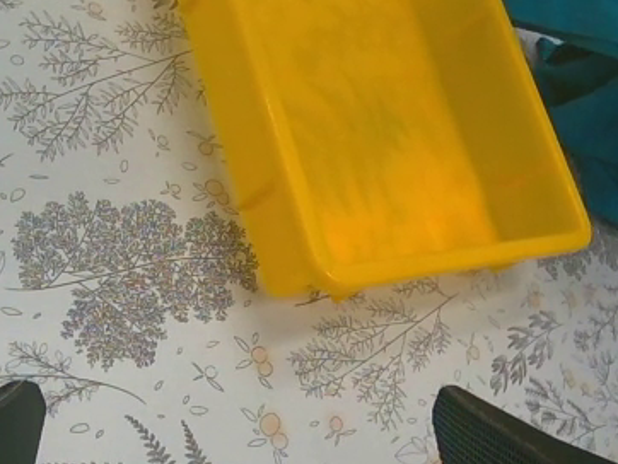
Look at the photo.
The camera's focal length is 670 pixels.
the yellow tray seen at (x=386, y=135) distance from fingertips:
35 cm
